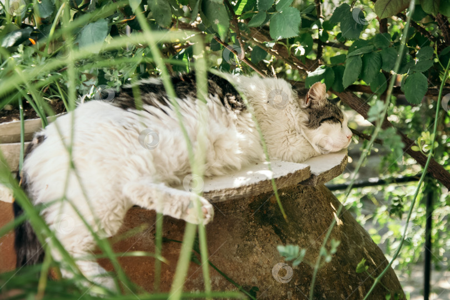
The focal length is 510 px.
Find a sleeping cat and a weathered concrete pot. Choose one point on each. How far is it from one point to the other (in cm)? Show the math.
Sleeping cat: pixel (159, 153), depth: about 69.9 cm
Weathered concrete pot: pixel (259, 253), depth: about 74.8 cm
Offset in the image plane: about 20.2 cm
Depth offset = 74.8 - 69.9 = 4.9 cm
Total distance = sqrt(offset in the image plane^2 + depth offset^2) = sqrt(20.2^2 + 4.9^2) = 20.8 cm
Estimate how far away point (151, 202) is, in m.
0.64
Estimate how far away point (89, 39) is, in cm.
66.8
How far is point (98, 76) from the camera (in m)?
0.86
